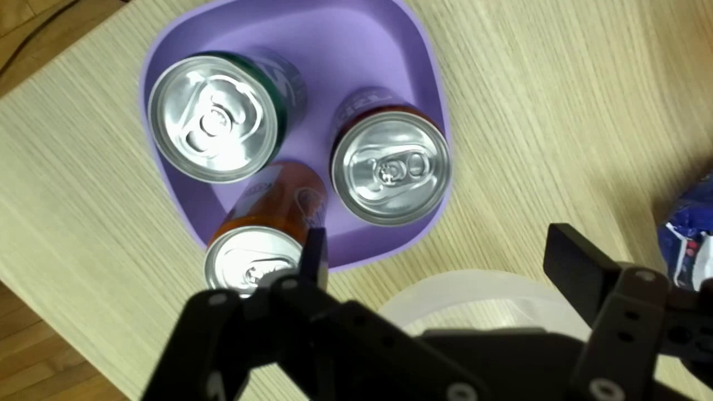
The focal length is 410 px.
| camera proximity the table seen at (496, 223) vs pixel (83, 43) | pixel (83, 43) |
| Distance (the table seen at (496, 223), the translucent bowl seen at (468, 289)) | 55 millimetres |
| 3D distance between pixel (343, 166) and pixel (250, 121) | 43 millimetres |
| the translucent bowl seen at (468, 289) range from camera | 308 millimetres |
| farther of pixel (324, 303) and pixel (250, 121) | pixel (250, 121) |
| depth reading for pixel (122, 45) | 261 millimetres |
